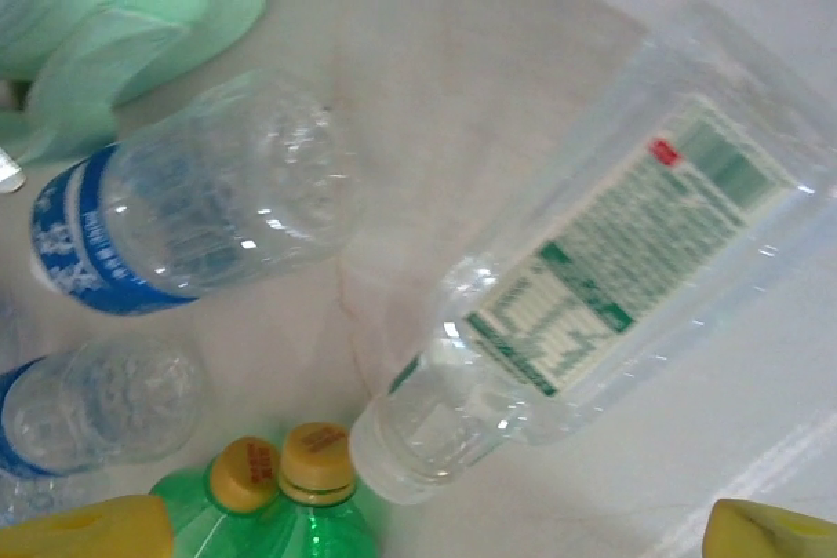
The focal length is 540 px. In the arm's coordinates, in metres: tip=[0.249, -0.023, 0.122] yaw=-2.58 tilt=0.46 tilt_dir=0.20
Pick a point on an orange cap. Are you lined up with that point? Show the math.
Orange cap: at (241, 474)
Going straight down, the gripper lands at: (523, 405)
Offset right in the image ≈ -0.122 m
Offset up in the image ≈ -0.065 m
Image right, in the arm's axes = (cos(yaw), sin(yaw)) = (cos(-2.58), sin(-2.58)) = (-0.846, -0.533)
Image up, in the arm's axes = (-sin(yaw), cos(yaw)) = (0.533, -0.846)
Move = offset right * image right + offset up * image up = -0.122 * (-0.846, -0.533) + (-0.065) * (0.533, -0.846) = (0.069, 0.120) m
Target = tip + move = (0.249, -0.023) + (0.069, 0.120) = (0.318, 0.097) m
Distance to move = sqrt(0.069^2 + 0.120^2) = 0.138 m
Lined up (within 0.02 m)? 0.138 >= 0.02, so no
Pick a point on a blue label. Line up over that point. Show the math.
Blue label: at (72, 244)
Going straight down, the gripper lands at: (523, 405)
Offset right in the image ≈ -0.160 m
Offset up in the image ≈ 0.032 m
Image right, in the arm's axes = (cos(yaw), sin(yaw)) = (cos(-2.58), sin(-2.58)) = (-0.846, -0.533)
Image up, in the arm's axes = (-sin(yaw), cos(yaw)) = (0.533, -0.846)
Move = offset right * image right + offset up * image up = -0.160 * (-0.846, -0.533) + 0.032 * (0.533, -0.846) = (0.152, 0.058) m
Target = tip + move = (0.249, -0.023) + (0.152, 0.058) = (0.401, 0.035) m
Distance to move = sqrt(0.152^2 + 0.058^2) = 0.163 m
Lined up to begin with (within 0.02 m)? 0.163 >= 0.02, so no
